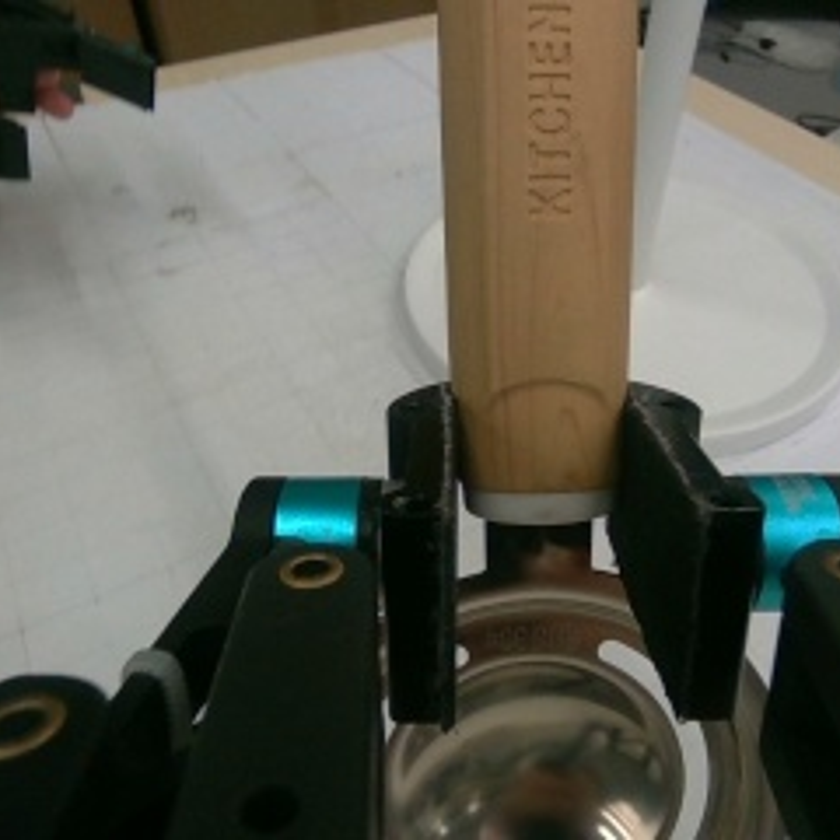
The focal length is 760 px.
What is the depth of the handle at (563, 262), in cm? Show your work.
Physical span: about 2.4 cm
Edges: (446, 262), (631, 262)
Span in pixels = 631 - 446 = 185 px
Distance = focal length * physical span / span in pixels = 760 * 2.4 / 185 = 9.9 cm
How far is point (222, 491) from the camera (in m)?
0.28
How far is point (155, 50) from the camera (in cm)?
174.8
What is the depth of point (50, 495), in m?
0.28
